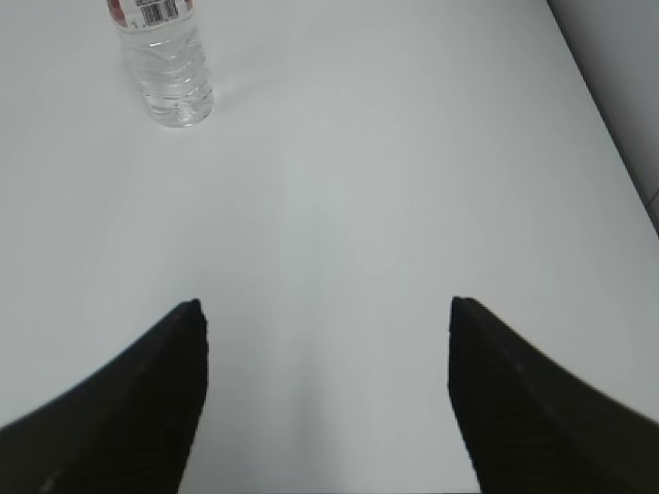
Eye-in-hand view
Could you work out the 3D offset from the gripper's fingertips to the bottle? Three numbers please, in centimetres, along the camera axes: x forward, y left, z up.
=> (25.8, 12.9, 17.3)
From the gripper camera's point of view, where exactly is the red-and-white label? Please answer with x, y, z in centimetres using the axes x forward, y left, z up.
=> (36.8, 14.5, 15.5)
